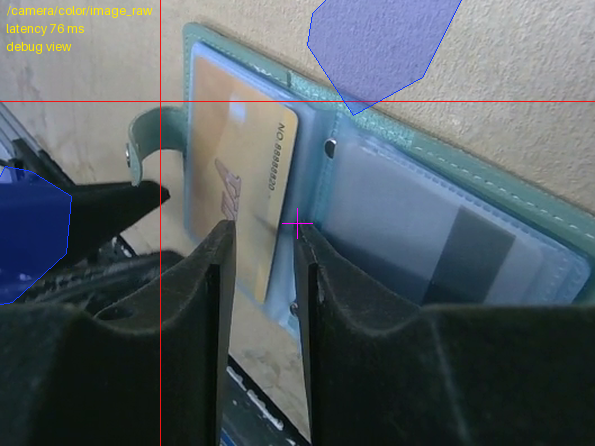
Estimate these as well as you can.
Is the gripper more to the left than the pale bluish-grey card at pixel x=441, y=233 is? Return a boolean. true
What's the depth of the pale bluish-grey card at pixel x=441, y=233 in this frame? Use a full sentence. The camera sees the pale bluish-grey card at pixel x=441, y=233 at a depth of 105 mm.
